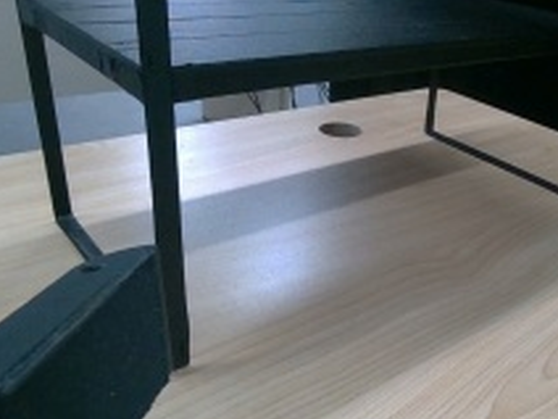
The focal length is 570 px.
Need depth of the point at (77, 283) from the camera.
about 85 millimetres
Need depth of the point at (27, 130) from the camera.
about 1799 millimetres
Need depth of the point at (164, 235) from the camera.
about 279 millimetres
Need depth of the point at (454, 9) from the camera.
about 475 millimetres
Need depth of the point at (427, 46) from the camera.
about 332 millimetres
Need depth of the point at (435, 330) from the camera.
about 355 millimetres
